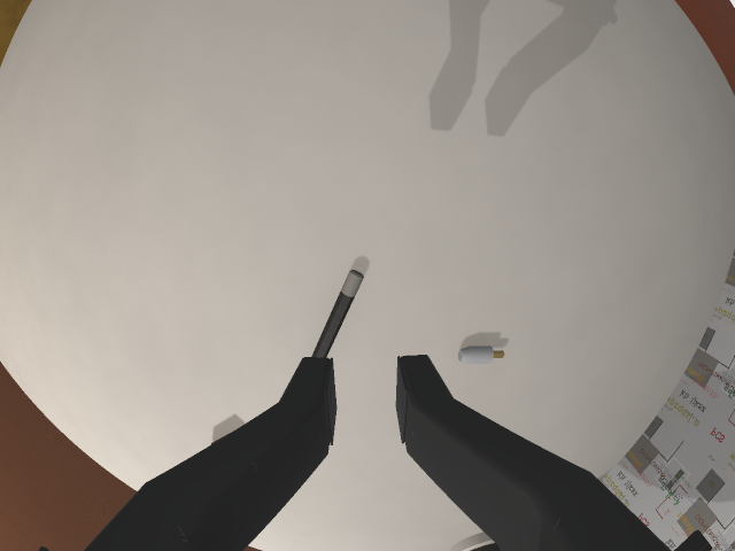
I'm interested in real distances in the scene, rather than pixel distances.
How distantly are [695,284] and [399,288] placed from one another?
0.362 metres

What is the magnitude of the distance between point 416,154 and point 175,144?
0.516 ft

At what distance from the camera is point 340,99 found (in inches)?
5.90

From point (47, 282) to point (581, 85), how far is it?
1.685 ft

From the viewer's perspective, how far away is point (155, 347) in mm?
190

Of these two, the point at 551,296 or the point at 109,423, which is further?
the point at 109,423

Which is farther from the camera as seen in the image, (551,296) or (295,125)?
(551,296)

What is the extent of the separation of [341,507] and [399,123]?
34.8 cm

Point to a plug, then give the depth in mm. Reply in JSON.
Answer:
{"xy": [479, 355], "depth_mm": 180}

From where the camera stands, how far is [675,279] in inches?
7.23

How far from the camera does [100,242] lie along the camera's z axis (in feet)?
0.547

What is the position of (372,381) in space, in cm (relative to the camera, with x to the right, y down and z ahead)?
(0.4, 7.5, 19.7)

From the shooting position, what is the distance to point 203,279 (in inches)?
6.94

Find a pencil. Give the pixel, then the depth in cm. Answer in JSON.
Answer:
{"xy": [338, 313], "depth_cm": 17.4}

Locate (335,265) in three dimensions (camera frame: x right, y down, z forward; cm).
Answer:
(-1.9, -0.6, 17.5)

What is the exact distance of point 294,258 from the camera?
174 mm

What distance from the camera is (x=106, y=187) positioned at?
0.156m

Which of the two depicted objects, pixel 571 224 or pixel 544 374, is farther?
pixel 544 374

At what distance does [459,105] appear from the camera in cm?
15.1
